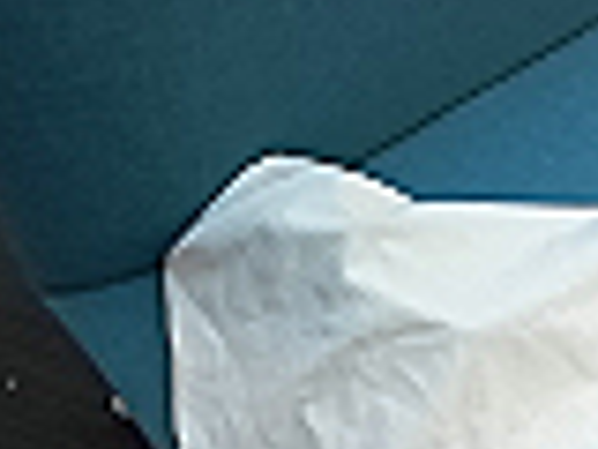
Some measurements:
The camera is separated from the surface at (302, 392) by fourteen inches.
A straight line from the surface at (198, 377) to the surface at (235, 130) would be six inches long.
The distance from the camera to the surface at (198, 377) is fifteen inches.
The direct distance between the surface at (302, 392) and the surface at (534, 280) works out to six inches.
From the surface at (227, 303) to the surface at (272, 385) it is two inches.
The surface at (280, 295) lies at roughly fifteen inches from the camera.
